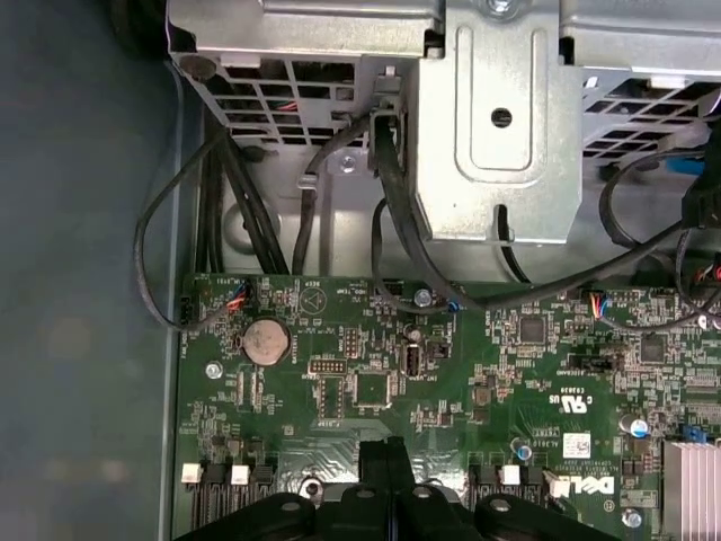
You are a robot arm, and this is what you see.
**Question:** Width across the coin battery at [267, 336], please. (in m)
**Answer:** I'd estimate 0.02 m.

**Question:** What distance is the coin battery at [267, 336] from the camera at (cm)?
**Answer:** Looks like 20 cm.

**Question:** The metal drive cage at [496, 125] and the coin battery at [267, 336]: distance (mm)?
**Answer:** 128 mm

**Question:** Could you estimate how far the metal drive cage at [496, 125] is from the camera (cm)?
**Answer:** Maybe 13 cm.

